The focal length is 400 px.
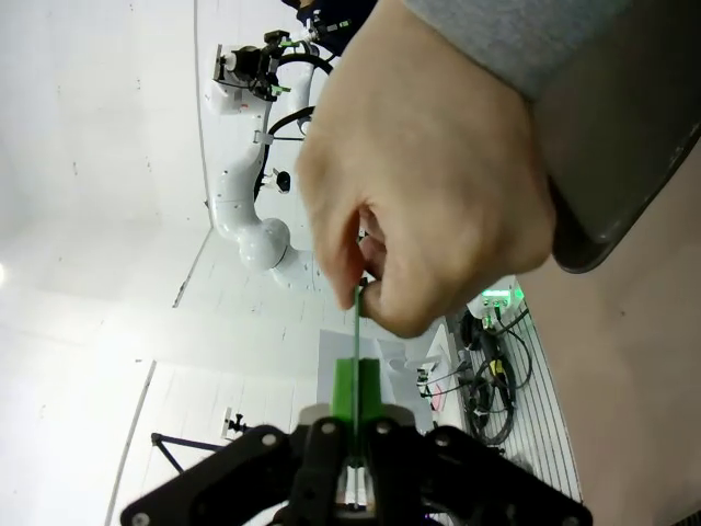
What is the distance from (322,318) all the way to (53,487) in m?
2.575

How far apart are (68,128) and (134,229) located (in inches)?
49.79

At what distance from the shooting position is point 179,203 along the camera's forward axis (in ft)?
11.624

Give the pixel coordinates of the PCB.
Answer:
[357, 329]

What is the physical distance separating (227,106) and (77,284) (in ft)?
10.313

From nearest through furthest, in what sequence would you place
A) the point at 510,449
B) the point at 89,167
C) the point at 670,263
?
1. the point at 670,263
2. the point at 510,449
3. the point at 89,167

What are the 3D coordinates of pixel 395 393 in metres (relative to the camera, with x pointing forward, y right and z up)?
(1.240, 0.149, -0.401)

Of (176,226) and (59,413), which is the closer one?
(59,413)

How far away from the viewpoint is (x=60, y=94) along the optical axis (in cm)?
260.9

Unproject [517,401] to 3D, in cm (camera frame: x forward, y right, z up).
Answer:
(89.4, 42.1, -32.8)

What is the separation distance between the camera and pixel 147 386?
2.529 metres

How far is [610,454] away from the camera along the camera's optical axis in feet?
1.243

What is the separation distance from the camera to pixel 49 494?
5.659ft

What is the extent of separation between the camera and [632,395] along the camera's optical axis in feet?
1.197

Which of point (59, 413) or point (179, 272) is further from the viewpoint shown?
point (179, 272)

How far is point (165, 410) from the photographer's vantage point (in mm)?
2445

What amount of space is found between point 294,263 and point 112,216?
3.576m

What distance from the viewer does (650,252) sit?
364 millimetres
